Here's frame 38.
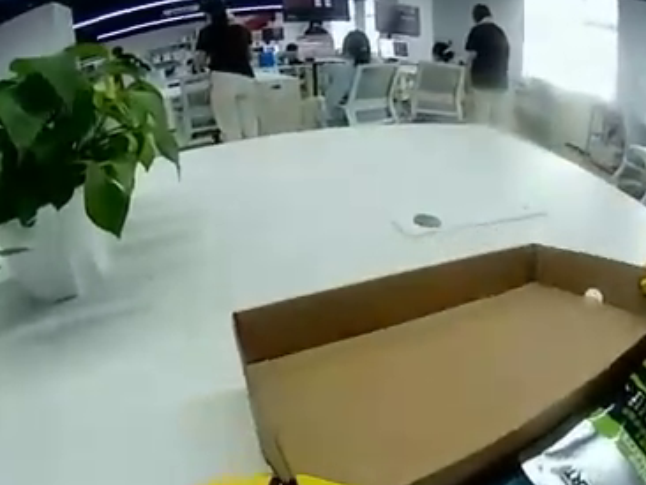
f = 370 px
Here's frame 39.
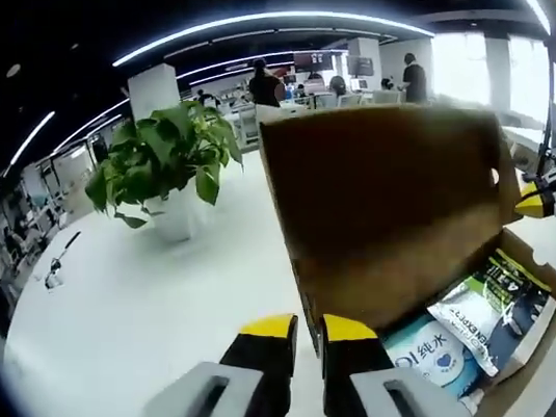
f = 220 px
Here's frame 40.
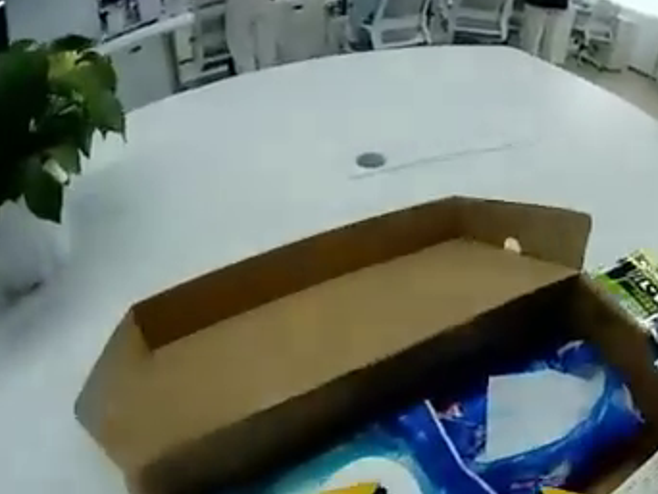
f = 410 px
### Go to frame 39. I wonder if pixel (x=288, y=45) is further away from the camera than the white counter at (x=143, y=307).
Yes

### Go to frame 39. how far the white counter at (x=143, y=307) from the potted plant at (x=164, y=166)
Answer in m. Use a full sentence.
Measured point to point, the white counter at (x=143, y=307) and the potted plant at (x=164, y=166) are 0.248 m apart.

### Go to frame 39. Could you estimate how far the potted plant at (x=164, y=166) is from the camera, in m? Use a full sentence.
The distance between the lens and the potted plant at (x=164, y=166) is 0.316 m.

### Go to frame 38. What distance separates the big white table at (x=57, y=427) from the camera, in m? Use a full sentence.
From the lens, the big white table at (x=57, y=427) is about 0.219 m away.

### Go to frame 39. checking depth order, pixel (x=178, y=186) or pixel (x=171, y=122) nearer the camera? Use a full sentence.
Looking at pixel (x=178, y=186) and pixel (x=171, y=122), what sits nearer the lens is pixel (x=171, y=122).

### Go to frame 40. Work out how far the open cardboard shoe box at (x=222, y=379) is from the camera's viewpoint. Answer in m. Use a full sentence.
The open cardboard shoe box at (x=222, y=379) lies at roughly 0.225 m from the camera.

